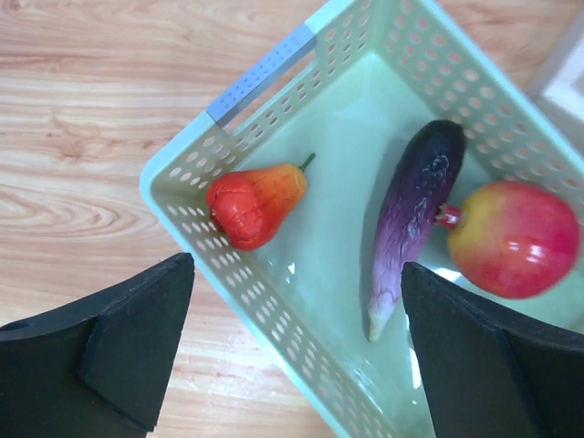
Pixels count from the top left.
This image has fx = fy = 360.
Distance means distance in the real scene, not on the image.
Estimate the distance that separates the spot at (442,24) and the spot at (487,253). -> 14 centimeters
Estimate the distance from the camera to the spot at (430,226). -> 25 centimeters
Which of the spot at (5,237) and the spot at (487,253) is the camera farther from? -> The spot at (5,237)
